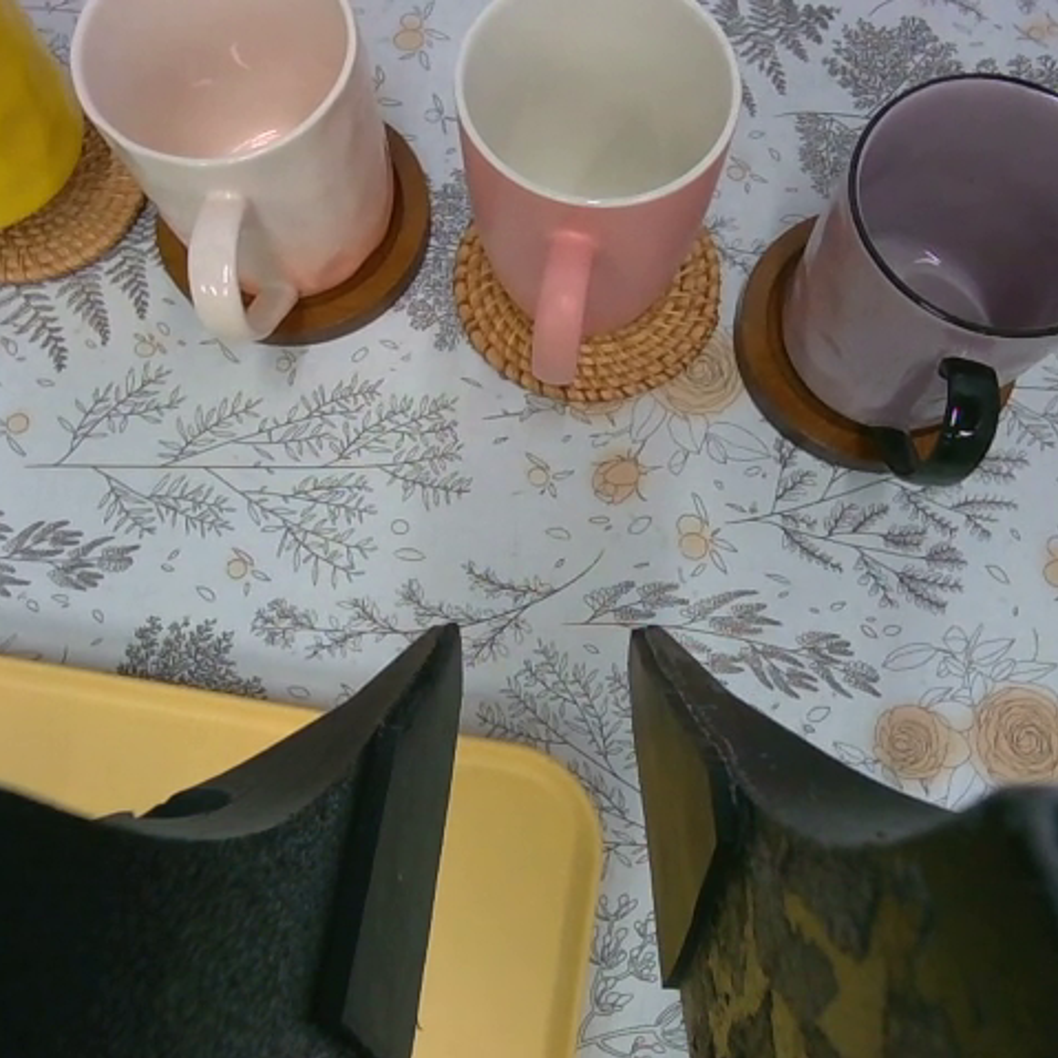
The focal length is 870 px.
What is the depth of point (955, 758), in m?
0.305
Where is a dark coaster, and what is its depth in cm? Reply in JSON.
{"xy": [356, 303], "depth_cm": 33.3}
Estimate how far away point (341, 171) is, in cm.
28.1
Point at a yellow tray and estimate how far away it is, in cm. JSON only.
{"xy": [87, 741], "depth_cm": 30.1}
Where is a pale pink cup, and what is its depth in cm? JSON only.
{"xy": [597, 109], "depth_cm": 29.9}
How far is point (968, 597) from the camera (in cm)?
31.9
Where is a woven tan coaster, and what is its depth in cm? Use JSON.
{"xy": [637, 358], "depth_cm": 33.4}
